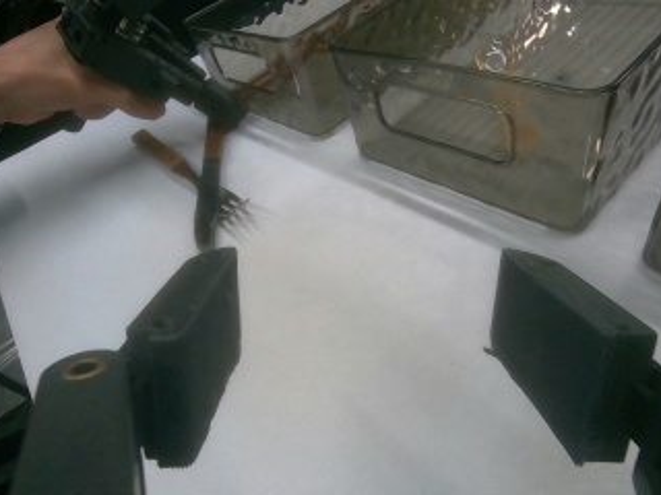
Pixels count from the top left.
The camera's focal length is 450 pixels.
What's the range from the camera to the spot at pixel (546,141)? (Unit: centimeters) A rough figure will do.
19 centimeters
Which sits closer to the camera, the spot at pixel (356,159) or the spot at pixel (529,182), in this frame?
The spot at pixel (529,182)
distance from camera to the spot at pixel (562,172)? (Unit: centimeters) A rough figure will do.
20 centimeters
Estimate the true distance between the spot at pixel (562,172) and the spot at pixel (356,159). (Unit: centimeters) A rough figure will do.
14 centimeters
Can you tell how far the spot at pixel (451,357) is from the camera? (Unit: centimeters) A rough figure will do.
19 centimeters
